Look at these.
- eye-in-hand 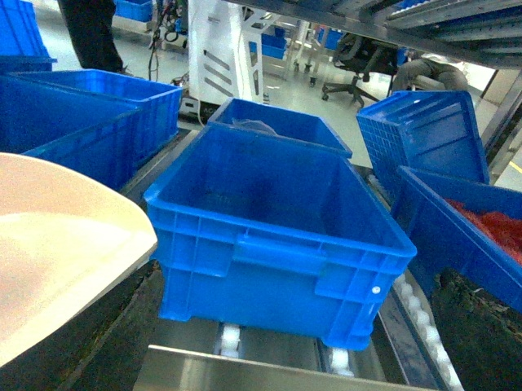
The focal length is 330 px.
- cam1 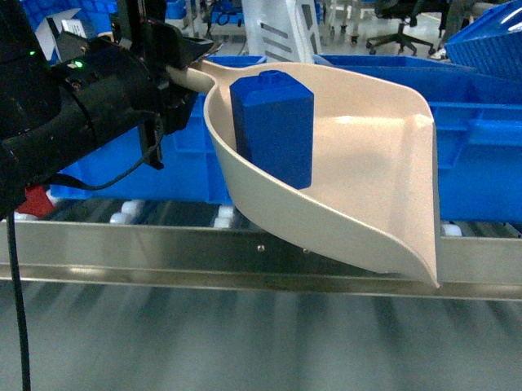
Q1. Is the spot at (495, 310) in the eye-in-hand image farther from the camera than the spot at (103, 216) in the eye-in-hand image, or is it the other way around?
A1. The spot at (103, 216) in the eye-in-hand image

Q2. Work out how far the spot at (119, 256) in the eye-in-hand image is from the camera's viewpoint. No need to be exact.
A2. About 26cm

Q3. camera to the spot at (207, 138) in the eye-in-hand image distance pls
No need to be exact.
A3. About 70cm

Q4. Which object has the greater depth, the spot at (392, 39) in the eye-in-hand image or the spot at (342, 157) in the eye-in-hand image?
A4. The spot at (392, 39) in the eye-in-hand image

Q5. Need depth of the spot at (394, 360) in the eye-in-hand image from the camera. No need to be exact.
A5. About 43cm

